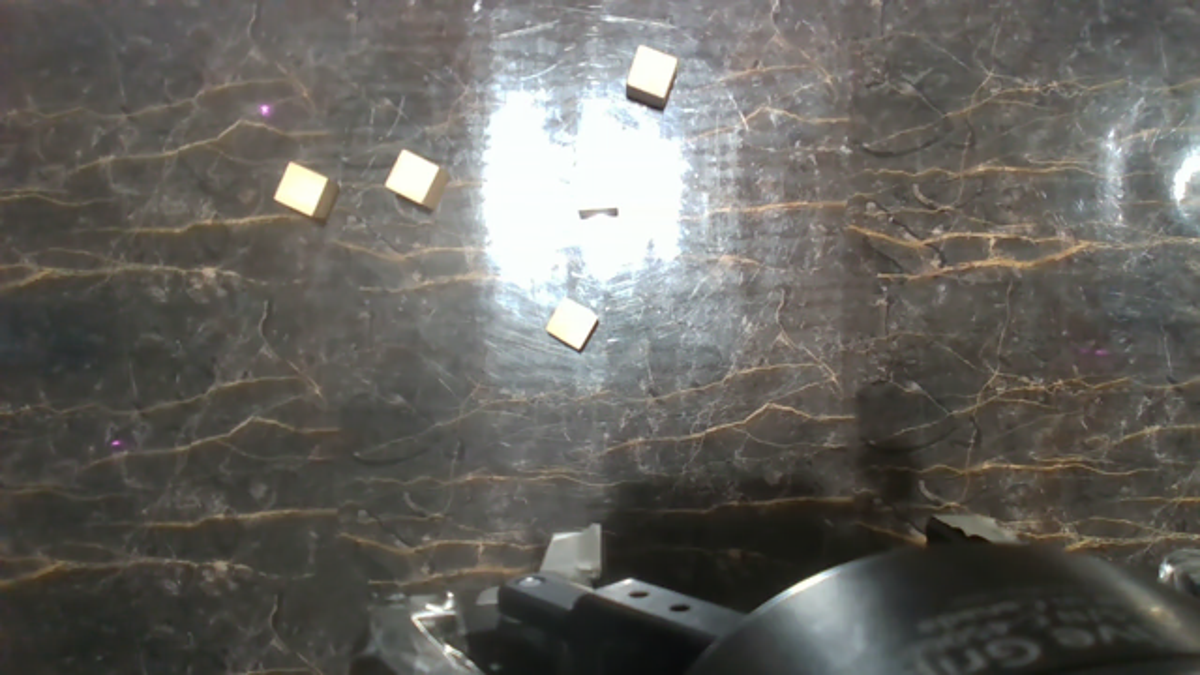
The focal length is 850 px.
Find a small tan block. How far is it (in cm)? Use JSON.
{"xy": [419, 179], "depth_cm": 40.2}
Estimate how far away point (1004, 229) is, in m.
0.42
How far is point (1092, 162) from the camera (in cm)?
42.0
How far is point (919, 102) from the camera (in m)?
0.42
